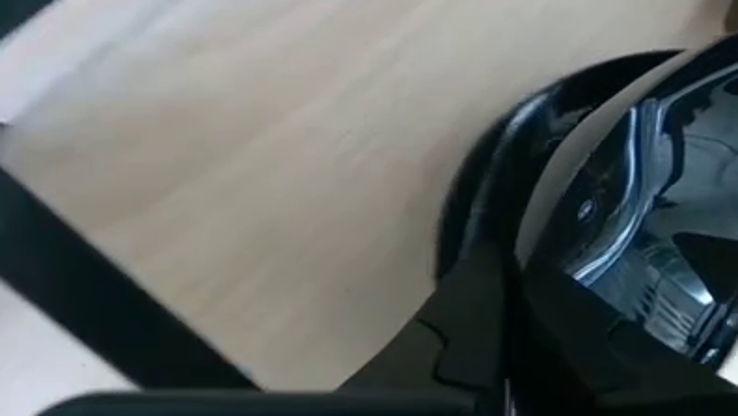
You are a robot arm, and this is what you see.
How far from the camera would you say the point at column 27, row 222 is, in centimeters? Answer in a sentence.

The z-distance from the camera to the point at column 27, row 222 is 9.3 centimeters.

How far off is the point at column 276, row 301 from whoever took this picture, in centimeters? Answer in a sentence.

The z-distance from the camera to the point at column 276, row 301 is 13.0 centimeters.

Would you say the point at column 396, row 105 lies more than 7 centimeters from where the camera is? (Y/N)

Y.

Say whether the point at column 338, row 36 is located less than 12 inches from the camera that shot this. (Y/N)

Y.

